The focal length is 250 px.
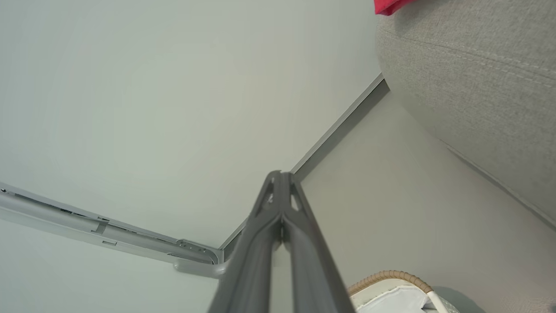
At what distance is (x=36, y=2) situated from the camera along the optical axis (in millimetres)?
440

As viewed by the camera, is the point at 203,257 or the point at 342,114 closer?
the point at 342,114

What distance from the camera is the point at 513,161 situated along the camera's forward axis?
8.63 inches

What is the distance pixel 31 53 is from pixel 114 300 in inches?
23.84

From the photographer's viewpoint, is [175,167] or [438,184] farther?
[175,167]

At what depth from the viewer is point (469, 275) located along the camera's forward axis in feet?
1.286

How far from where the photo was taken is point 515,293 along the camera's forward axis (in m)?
0.338

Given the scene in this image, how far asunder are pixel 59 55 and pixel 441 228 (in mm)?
858

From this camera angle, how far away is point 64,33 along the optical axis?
0.481 m

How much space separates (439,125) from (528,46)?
155mm

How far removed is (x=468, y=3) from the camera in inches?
8.23

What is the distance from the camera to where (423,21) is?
0.842ft

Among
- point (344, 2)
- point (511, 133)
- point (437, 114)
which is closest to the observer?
point (511, 133)

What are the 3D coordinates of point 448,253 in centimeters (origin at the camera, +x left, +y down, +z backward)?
(-30.5, 17.3, -43.1)

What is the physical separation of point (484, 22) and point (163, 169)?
73.8cm

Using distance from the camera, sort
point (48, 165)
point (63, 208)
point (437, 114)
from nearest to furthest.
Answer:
point (437, 114) → point (48, 165) → point (63, 208)

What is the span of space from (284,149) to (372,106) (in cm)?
30.0

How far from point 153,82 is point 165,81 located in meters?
0.028

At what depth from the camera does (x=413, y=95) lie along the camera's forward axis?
0.318 m

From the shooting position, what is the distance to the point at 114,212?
2.497ft

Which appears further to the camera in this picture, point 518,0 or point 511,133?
point 511,133

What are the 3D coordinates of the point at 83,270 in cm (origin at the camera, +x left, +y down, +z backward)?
(49.5, 29.1, -58.8)

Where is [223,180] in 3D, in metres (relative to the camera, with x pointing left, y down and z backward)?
(0.174, 0.077, -0.774)
